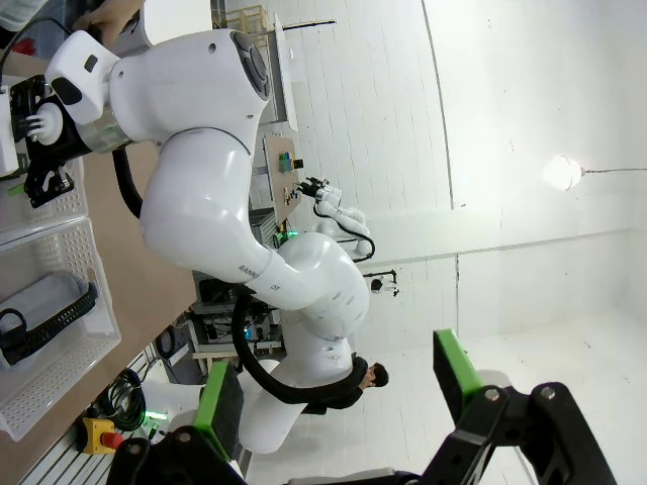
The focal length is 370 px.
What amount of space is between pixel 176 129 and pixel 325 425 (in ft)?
10.501

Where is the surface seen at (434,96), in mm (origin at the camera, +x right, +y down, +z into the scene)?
(1120, -1564, 3460)

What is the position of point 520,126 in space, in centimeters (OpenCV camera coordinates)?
(206.7, -129.0, 338.3)

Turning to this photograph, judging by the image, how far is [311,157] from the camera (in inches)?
149.83

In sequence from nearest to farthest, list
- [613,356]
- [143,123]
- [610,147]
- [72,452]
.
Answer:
[143,123]
[72,452]
[613,356]
[610,147]

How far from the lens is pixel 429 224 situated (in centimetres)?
381.4

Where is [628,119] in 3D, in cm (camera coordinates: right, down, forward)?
(356.2, -151.2, 305.8)

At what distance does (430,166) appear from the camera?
366.4cm

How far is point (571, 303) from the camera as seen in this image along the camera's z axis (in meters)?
3.716

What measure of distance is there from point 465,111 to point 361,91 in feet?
3.630

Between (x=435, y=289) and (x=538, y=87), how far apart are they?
8.351 ft

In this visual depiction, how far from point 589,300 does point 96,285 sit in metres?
4.834

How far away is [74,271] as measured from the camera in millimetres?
505

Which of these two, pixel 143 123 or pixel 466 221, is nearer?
pixel 143 123

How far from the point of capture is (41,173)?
1.047 ft

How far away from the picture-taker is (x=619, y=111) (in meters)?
3.068

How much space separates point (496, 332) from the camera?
156.28 inches

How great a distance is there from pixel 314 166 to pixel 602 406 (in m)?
3.646

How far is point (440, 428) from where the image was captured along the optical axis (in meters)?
2.673

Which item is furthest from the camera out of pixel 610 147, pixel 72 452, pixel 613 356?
pixel 610 147

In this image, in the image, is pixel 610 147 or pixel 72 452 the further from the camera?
pixel 610 147

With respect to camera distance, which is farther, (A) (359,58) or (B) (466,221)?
(B) (466,221)

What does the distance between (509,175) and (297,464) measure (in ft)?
11.339
